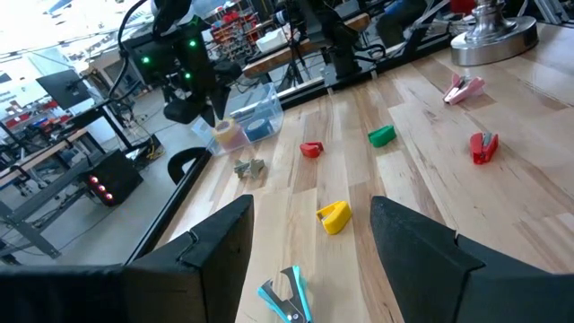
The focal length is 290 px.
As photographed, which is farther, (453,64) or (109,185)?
(109,185)

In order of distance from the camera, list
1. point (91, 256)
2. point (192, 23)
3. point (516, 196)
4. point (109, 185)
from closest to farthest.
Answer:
point (516, 196), point (192, 23), point (91, 256), point (109, 185)

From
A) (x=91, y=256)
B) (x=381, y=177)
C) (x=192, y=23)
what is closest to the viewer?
(x=381, y=177)

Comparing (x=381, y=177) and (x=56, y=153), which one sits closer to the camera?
(x=381, y=177)

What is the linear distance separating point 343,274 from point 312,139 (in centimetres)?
31.1

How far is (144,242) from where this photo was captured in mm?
456

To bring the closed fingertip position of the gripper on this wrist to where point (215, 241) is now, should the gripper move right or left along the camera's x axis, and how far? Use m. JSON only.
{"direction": "left", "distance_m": 0.028}

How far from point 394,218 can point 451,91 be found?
440 mm

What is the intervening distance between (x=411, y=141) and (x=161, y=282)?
0.41m

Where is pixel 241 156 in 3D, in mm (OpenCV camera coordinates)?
(-102, -16, 627)

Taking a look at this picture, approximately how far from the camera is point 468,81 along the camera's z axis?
17.96 inches

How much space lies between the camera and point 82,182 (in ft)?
10.79

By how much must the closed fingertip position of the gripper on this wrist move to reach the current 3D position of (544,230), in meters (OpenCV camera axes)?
(0.195, 0.034, 0.121)

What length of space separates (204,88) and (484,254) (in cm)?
55.6

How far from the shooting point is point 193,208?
1.702 feet

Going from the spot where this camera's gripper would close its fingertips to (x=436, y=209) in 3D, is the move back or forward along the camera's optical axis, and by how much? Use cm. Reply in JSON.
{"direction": "forward", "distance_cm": 18.3}

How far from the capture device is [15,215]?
8.799ft

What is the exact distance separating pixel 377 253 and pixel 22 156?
4.35 meters

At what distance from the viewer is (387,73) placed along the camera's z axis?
67.5 centimetres

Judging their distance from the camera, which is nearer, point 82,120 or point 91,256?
point 91,256

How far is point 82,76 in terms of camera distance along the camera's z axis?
371.2 cm

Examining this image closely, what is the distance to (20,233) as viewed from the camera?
2723 millimetres

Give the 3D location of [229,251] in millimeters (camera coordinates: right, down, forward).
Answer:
(-15, 22, 74)

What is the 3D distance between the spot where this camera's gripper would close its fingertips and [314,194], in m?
0.30

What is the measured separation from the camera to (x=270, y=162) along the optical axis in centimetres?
54.3

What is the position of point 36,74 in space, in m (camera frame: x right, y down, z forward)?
(-3.366, -1.188, 3.828)

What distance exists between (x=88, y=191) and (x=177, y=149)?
113.9 centimetres
